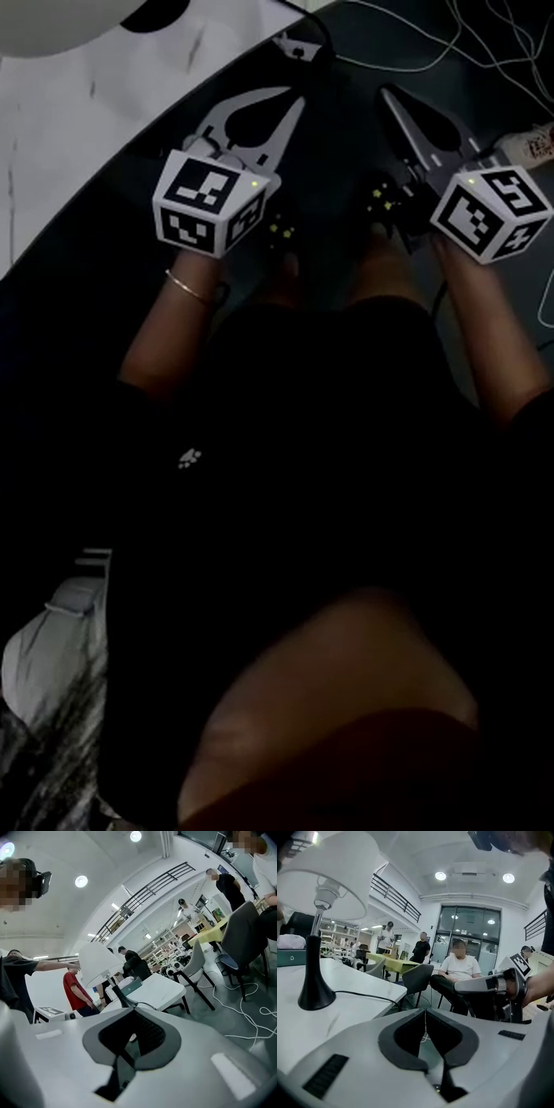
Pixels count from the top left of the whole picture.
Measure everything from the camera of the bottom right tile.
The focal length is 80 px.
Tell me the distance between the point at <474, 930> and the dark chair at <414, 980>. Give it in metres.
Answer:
Best guess: 4.33 m.
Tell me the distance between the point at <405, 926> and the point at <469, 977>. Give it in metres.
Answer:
Best guess: 4.22 m.
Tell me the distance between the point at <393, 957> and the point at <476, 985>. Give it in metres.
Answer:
Best guess: 1.48 m.
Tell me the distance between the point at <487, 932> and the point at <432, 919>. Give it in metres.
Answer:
Best guess: 3.05 m.
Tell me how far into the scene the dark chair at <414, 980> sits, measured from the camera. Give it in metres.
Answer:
Somewhere near 0.88 m.
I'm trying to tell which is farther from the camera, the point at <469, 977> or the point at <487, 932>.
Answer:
It would be the point at <487, 932>.
